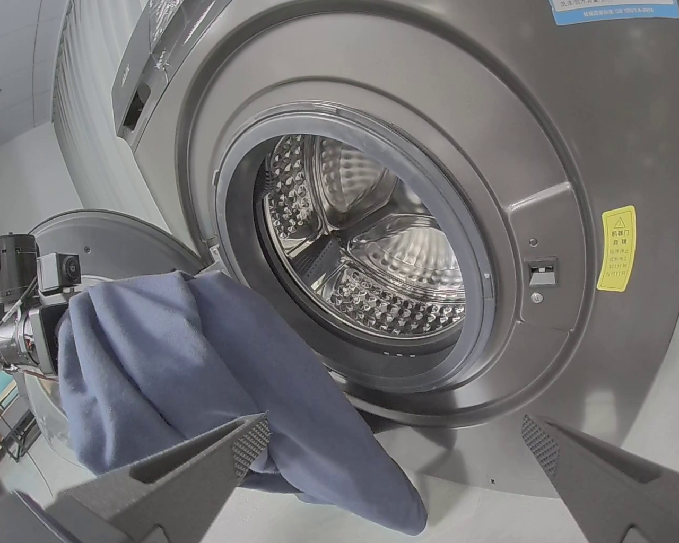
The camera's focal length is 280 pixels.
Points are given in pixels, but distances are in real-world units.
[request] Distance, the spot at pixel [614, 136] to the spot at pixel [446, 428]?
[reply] 34.4 centimetres
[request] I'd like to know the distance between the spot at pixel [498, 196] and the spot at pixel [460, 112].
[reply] approx 5.4 centimetres
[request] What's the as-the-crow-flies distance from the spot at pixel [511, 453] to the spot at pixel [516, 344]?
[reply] About 19.9 centimetres.
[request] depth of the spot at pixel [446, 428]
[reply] 29.9 centimetres.
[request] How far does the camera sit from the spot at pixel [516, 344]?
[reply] 18.6 centimetres, roughly.
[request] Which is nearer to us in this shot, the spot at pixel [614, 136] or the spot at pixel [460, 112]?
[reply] The nearer one is the spot at pixel [614, 136].
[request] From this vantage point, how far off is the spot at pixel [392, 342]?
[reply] 37.4 centimetres, roughly.
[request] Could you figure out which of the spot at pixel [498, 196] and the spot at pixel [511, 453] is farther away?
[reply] The spot at pixel [511, 453] is the more distant one.
